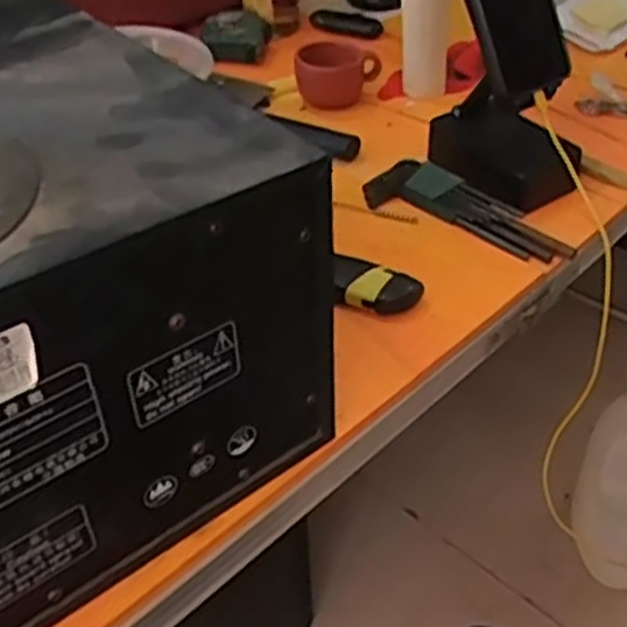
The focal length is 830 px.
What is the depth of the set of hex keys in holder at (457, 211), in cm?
68.4
